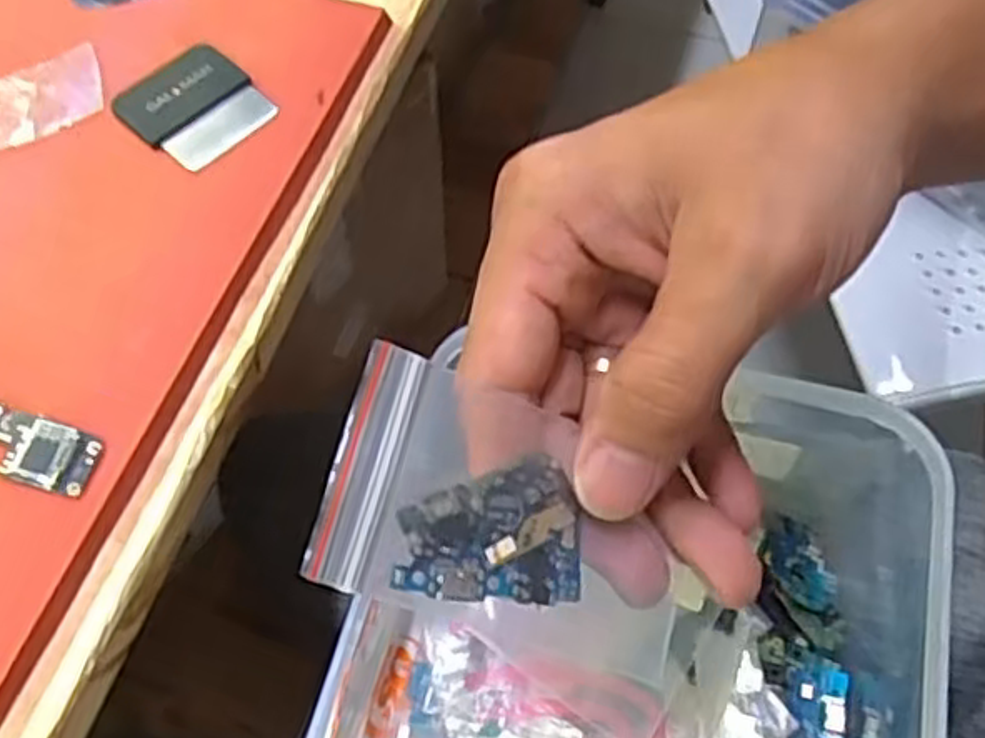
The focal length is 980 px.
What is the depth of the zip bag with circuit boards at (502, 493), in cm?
20.8
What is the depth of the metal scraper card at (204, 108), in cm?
30.7
